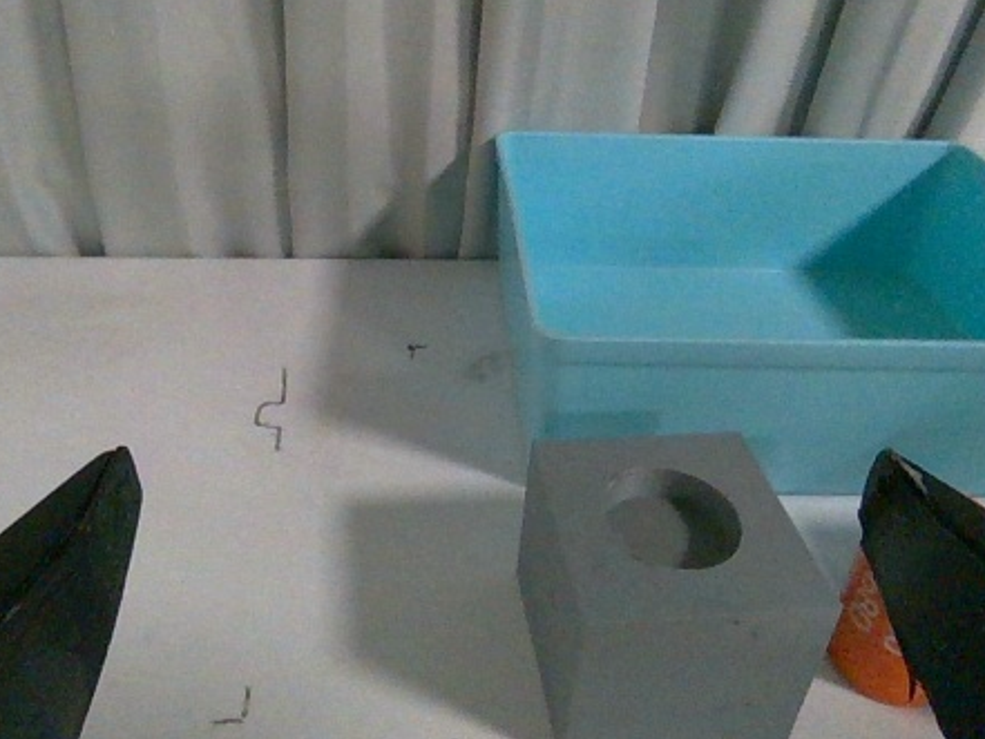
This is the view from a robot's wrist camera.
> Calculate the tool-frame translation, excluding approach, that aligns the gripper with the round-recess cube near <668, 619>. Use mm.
The in-plane displacement from the gripper axis to the round-recess cube near <668, 619> amounts to 79 mm to the right and 174 mm down.
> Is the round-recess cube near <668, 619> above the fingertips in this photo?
No.
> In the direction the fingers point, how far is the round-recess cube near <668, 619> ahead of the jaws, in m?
The approach-axis offset between the TCP and the round-recess cube near <668, 619> is 0.117 m.
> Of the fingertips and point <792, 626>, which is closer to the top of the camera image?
The fingertips are nearer the top of the camera image than point <792, 626>.
